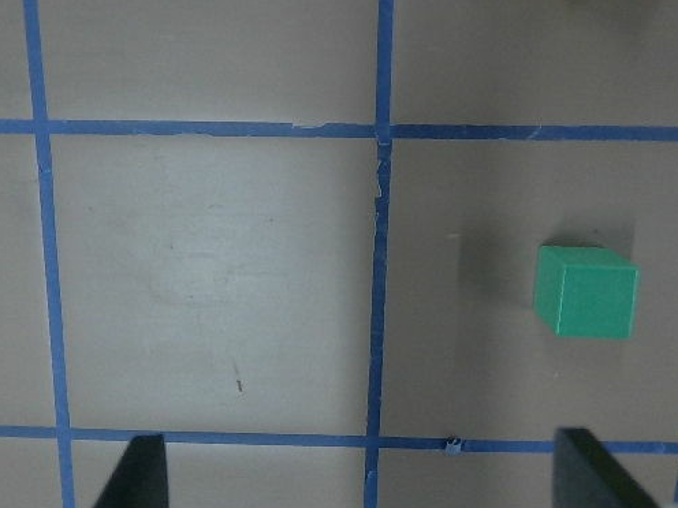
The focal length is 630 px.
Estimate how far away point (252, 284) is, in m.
0.466
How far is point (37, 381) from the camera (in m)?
0.488
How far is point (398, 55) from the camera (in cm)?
42.7
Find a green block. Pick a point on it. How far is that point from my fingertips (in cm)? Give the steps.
Where the fingertips would meet: pixel (354, 445), depth ≈ 16.0 cm
Green block: pixel (585, 284), depth ≈ 40.5 cm
Ahead = object depth − fingertip depth = 40.5 − 16.0 = 24.5 cm
Right of the fingertips ≈ 16.6 cm
Down from the fingertips ≈ -1.5 cm
Straight-line distance = √(ahead² + right² + down²) = √(24.5² + 16.6² + (-1.5)²) = 29.6 cm
